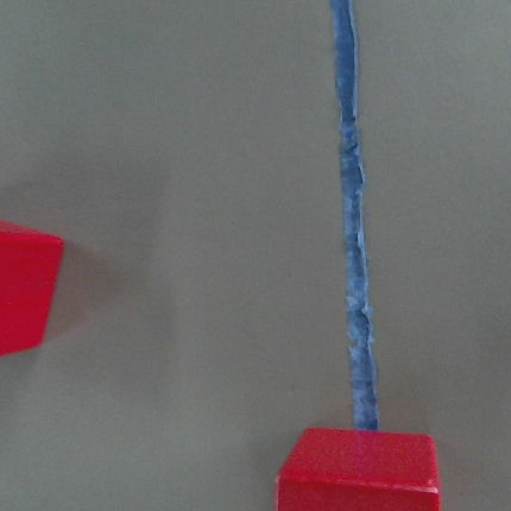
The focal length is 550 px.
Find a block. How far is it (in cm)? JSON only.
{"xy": [348, 484], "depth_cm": 16.4}
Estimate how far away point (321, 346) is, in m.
0.216
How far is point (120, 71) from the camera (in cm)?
23.2
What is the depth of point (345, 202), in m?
0.215
